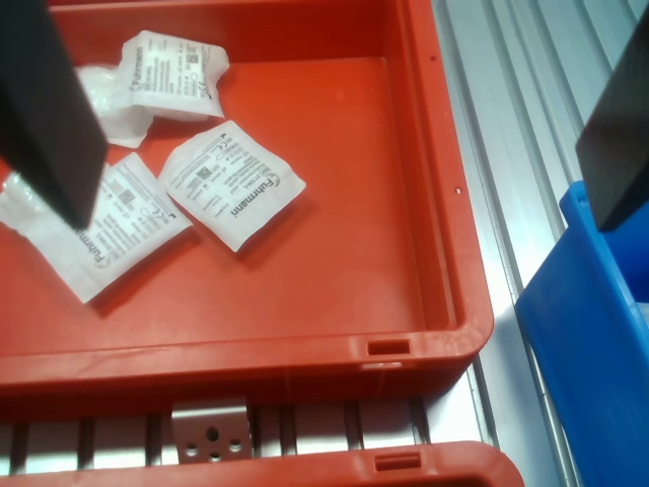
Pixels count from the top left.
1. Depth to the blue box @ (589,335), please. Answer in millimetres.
324
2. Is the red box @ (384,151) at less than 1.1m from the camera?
Yes
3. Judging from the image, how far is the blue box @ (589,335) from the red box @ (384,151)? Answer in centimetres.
20
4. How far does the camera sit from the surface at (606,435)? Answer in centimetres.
32
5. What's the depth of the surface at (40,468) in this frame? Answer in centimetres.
36
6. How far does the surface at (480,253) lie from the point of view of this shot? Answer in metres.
0.34
